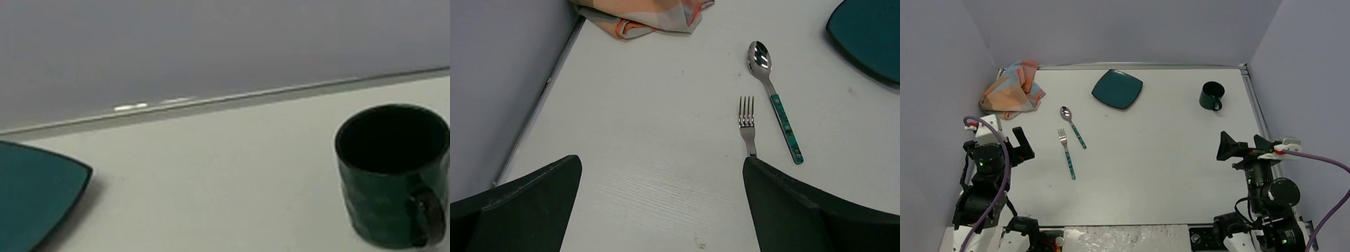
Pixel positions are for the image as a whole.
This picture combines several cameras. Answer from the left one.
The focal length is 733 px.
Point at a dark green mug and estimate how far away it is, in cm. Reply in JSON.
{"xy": [395, 176], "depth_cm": 53.1}
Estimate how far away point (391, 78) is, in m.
0.780
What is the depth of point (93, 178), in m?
0.731
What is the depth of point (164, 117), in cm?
80.8
